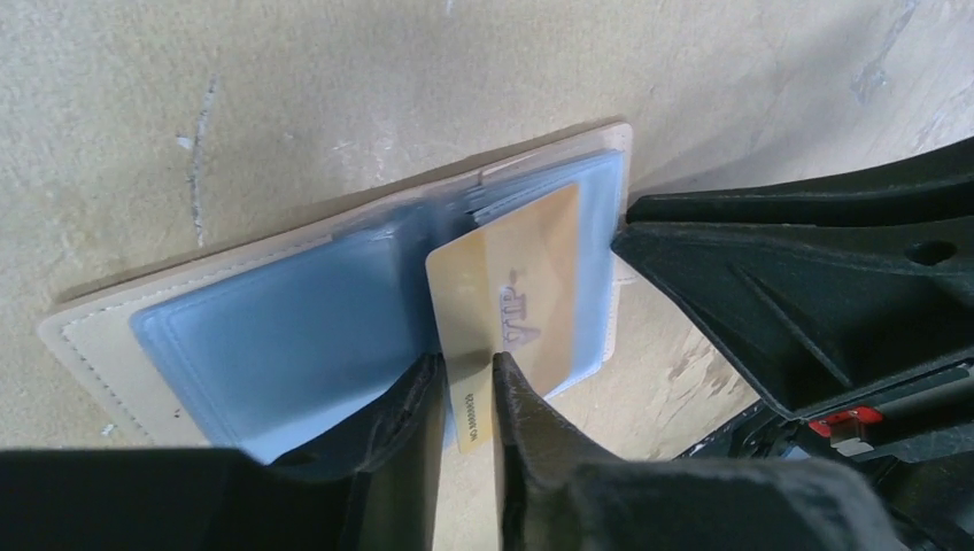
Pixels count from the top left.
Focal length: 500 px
Prompt: Lateral shift needed to align the end effector with the gold card at pixel (x=502, y=272)?
Response: Right: 10 mm

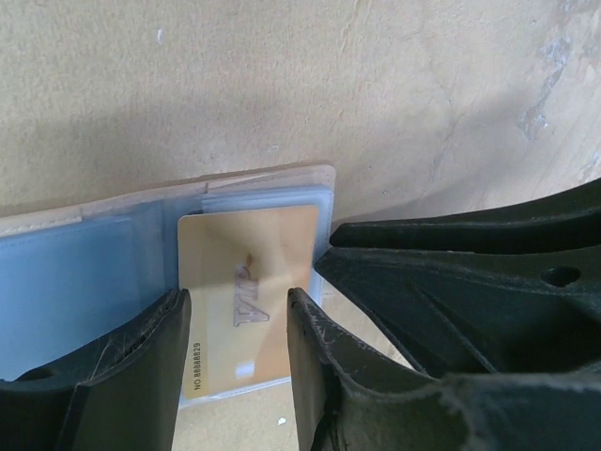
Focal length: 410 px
Prompt: Lateral shift needed to align the end effector with the gold card at pixel (x=245, y=249)?
Response: Right: 3 mm

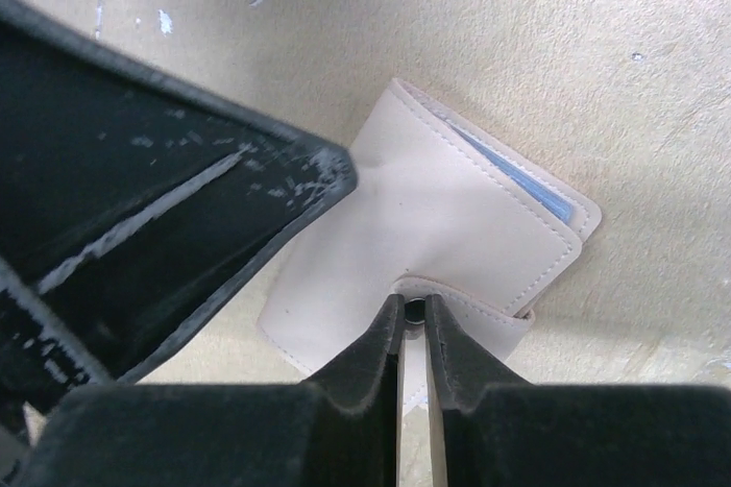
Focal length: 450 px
Prompt: Lateral shift needed to align the end effector with the snapped-shut tan bifold card holder at pixel (x=459, y=224)?
Response: Right: 14 mm

